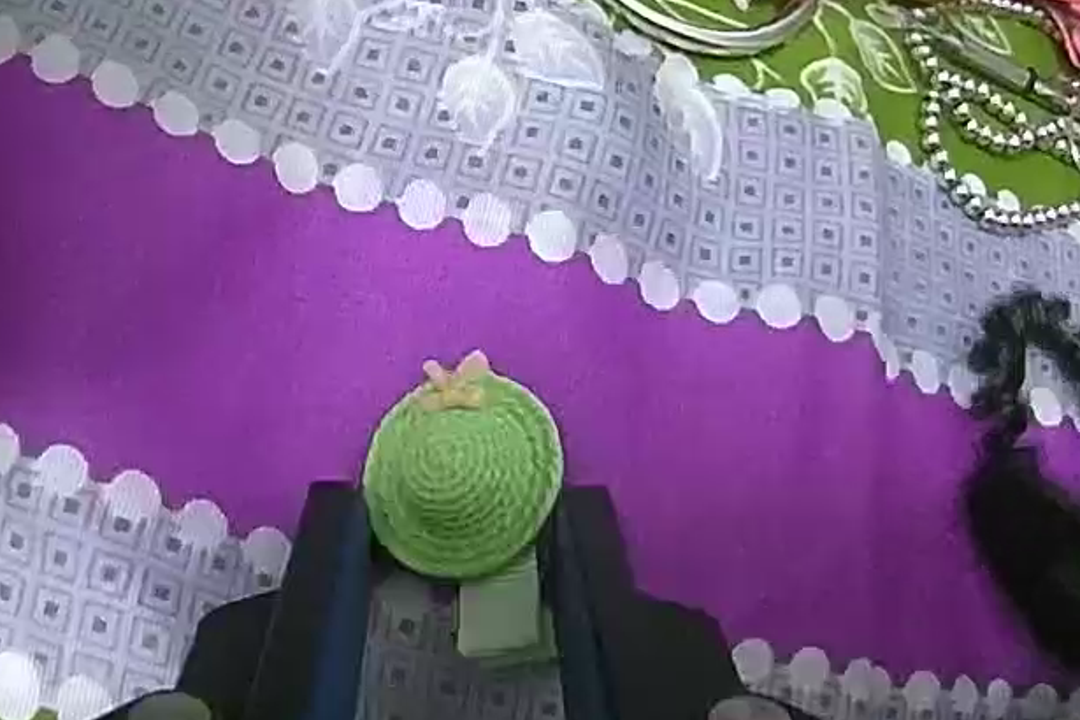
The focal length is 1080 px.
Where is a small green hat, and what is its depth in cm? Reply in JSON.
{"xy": [464, 462], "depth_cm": 12.2}
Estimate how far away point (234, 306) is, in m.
0.131
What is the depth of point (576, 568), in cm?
10.5
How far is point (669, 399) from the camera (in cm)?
13.9
